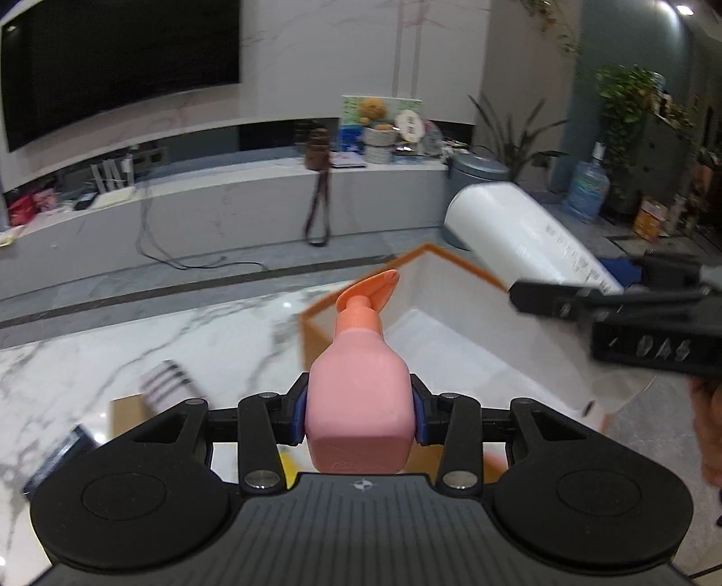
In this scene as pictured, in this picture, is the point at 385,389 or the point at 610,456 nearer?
the point at 610,456

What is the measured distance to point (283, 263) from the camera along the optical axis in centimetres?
129.9

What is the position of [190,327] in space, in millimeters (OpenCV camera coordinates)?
(-253, 38, 449)

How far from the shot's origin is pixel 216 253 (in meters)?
1.33

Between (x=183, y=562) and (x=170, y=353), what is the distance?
17.31 inches

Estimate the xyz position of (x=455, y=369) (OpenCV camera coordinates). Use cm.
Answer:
(12.2, 8.8, 41.7)

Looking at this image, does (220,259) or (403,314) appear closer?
(403,314)

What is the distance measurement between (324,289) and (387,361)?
41.9cm

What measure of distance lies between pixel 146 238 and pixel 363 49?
1.24 m

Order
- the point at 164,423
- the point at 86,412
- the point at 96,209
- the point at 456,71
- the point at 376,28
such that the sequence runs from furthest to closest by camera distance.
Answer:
the point at 456,71 → the point at 376,28 → the point at 96,209 → the point at 86,412 → the point at 164,423

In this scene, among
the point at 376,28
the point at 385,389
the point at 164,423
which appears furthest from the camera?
the point at 376,28

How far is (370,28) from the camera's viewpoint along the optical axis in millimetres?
1110

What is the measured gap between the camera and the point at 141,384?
338 mm

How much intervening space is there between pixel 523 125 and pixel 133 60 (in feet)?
6.51

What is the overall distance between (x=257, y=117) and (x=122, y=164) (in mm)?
645

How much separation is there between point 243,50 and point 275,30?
0.16 metres

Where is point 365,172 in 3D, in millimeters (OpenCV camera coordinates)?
(14, -533, 1322)

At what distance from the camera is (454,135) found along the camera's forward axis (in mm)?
1579

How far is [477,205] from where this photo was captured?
0.16 metres

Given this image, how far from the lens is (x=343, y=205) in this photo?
138.8cm

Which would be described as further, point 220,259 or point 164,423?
point 220,259

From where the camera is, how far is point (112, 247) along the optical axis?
1128 millimetres

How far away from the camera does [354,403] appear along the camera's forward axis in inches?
4.26
